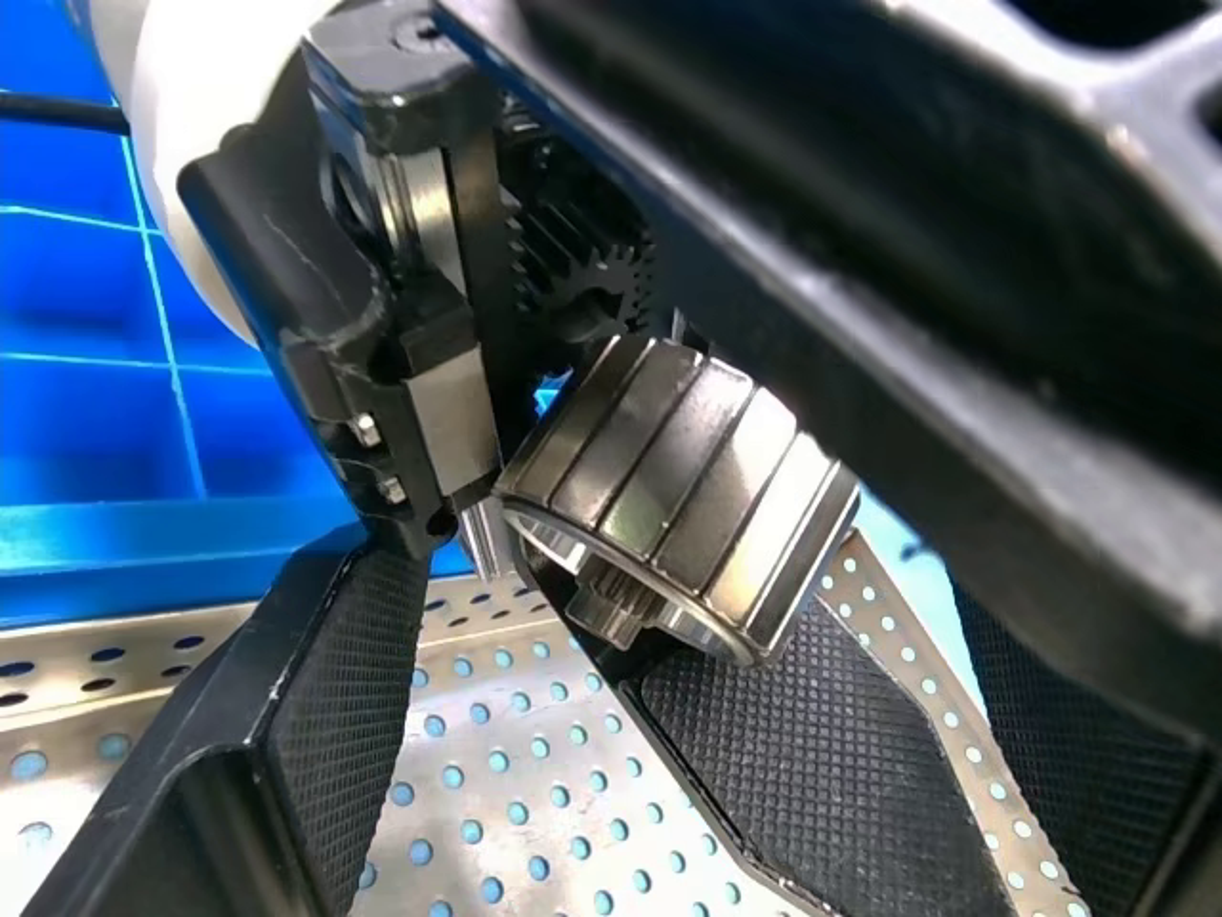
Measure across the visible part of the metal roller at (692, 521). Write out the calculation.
Real span ≈ 3.1 cm
Opposite edges: (546, 418), (801, 597)
Span in the image = sqrt((801 - 546)^2 + (597 - 418)^2) = 312 px
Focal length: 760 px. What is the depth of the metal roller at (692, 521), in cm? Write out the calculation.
Distance = focal length * real span / span in the image = 760 * 3.1 / 312 = 7.6 cm
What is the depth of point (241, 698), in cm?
6.1
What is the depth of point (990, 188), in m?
0.04
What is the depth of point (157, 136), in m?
0.07
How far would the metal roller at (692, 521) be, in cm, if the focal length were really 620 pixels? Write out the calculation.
Distance = focal length * real span / span in the image = 620 * 3.1 / 312 = 6.2 cm
